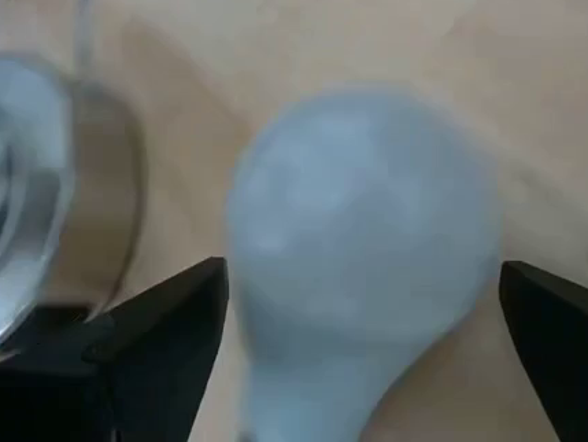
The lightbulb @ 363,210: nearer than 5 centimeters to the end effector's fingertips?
Yes.

